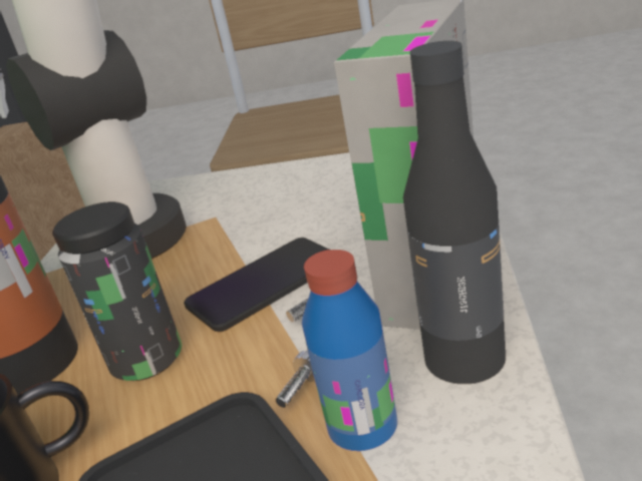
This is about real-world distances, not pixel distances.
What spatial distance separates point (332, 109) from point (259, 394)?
4.324 ft

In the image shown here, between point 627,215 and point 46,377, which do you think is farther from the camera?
point 627,215

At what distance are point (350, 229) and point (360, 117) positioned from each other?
25.6 centimetres

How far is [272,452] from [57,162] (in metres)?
1.67

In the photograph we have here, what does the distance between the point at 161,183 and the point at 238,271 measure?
32.3 cm

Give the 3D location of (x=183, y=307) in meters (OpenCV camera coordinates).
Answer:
(-0.131, 0.063, 0.614)

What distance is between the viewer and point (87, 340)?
59.4 centimetres

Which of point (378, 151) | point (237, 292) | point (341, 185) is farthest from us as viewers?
point (341, 185)

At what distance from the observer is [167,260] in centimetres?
70.2

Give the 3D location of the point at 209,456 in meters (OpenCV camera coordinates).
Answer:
(-0.076, 0.146, 0.438)

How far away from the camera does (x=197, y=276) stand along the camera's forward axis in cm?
66.0

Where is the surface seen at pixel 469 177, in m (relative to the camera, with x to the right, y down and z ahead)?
(0.090, -0.038, 0.390)

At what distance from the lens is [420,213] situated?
1.319 ft

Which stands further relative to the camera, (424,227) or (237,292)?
(237,292)

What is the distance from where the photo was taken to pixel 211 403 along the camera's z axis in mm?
473

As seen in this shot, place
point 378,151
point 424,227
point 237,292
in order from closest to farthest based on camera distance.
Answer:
point 424,227, point 378,151, point 237,292

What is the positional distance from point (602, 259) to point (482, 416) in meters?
1.42

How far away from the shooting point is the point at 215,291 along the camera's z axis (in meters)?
0.61

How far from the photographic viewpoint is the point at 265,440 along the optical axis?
441mm

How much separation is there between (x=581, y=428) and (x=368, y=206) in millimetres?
969

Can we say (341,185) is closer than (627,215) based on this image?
Yes

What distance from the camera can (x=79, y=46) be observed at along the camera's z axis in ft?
1.99

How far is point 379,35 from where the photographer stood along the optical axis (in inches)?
18.47
